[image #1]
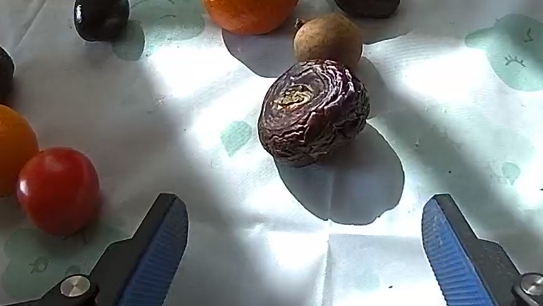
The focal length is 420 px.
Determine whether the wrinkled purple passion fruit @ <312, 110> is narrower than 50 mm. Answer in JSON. {"value": true}
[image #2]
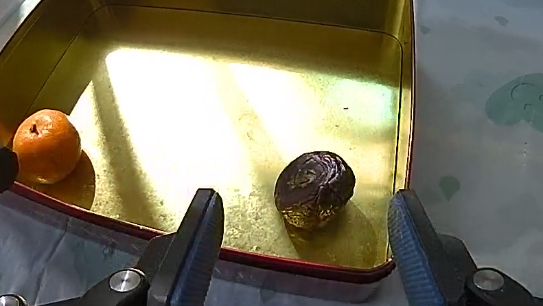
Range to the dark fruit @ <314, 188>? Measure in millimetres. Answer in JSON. {"value_mm": 183}
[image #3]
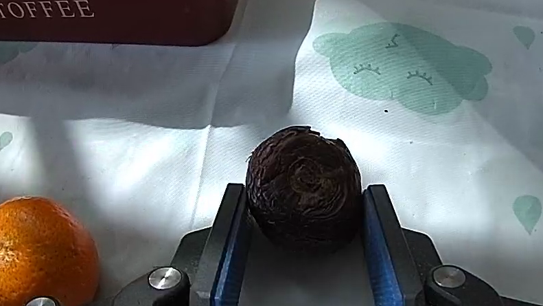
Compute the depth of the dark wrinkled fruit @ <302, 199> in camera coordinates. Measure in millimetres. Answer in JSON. {"value_mm": 109}
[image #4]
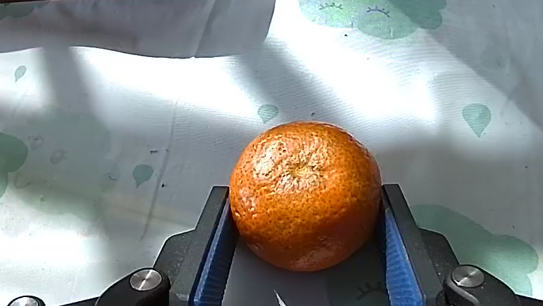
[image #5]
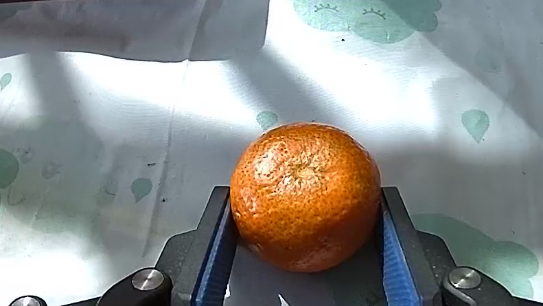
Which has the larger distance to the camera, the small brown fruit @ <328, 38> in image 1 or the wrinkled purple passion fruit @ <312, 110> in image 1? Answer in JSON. {"value": "small brown fruit"}
